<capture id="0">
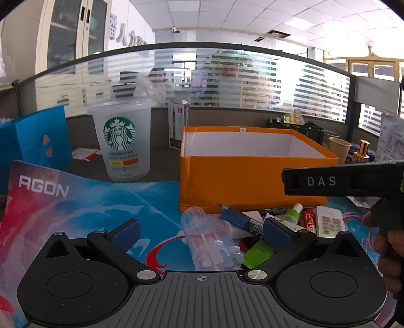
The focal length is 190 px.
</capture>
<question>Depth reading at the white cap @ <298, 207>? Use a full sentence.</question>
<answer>The white cap @ <298, 207> has a depth from the camera of 0.289 m.</answer>
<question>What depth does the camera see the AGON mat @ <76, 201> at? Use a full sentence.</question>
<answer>The depth of the AGON mat @ <76, 201> is 0.317 m.</answer>
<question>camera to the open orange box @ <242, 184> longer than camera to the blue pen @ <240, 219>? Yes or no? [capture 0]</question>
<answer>Yes</answer>
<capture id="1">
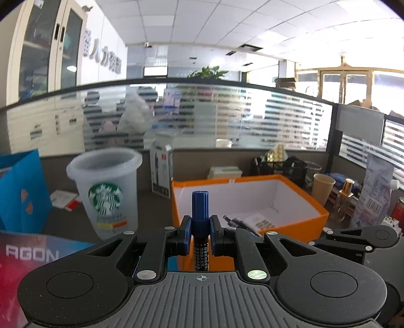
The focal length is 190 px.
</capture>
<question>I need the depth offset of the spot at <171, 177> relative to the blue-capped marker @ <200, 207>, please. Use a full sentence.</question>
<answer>Measured from the camera, the spot at <171, 177> sits behind the blue-capped marker @ <200, 207> by 0.403 m.</answer>
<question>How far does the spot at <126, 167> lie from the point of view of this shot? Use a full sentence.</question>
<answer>The depth at the spot at <126, 167> is 0.316 m.</answer>
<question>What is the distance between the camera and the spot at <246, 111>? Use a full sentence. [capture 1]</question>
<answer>The range from the camera to the spot at <246, 111> is 0.567 m.</answer>
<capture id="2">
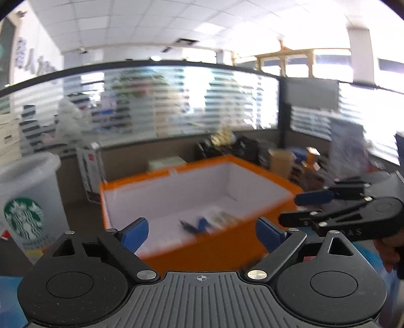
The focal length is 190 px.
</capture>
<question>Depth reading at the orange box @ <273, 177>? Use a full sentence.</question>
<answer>The depth of the orange box @ <273, 177> is 0.331 m.</answer>
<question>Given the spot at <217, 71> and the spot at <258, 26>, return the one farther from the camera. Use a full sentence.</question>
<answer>Comparing the spot at <258, 26> and the spot at <217, 71>, the more distant object is the spot at <258, 26>.</answer>
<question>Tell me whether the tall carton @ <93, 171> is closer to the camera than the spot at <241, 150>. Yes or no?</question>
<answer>Yes</answer>
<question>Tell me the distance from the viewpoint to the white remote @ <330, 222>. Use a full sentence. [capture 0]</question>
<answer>The white remote @ <330, 222> is at a depth of 0.254 m.</answer>
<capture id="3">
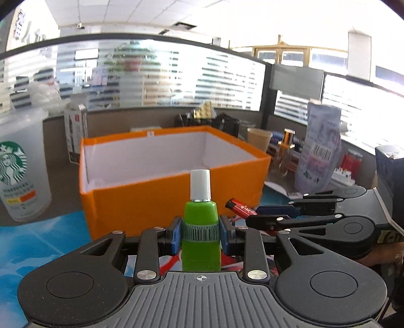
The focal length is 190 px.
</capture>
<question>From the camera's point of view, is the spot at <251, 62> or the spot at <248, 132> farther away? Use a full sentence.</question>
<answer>Of the spot at <248, 132> and the spot at <251, 62>, the more distant from the viewpoint is the spot at <251, 62>.</answer>
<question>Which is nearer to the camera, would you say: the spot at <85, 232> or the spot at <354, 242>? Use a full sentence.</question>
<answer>Of the spot at <85, 232> and the spot at <354, 242>, the shallower in depth is the spot at <354, 242>.</answer>
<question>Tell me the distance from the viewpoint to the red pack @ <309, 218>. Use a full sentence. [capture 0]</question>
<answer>From where the picture was taken, the red pack @ <309, 218> is about 0.276 m away.</answer>
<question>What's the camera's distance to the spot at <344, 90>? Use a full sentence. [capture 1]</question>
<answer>From the lens, the spot at <344, 90> is about 3.122 m away.</answer>
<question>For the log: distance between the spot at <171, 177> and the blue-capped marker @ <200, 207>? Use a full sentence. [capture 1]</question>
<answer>Measured point to point, the spot at <171, 177> and the blue-capped marker @ <200, 207> are 0.412 m apart.</answer>
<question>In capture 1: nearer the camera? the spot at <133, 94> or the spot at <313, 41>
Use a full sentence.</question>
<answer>For the spot at <133, 94> versus the spot at <313, 41>, closer to the camera is the spot at <133, 94>.</answer>
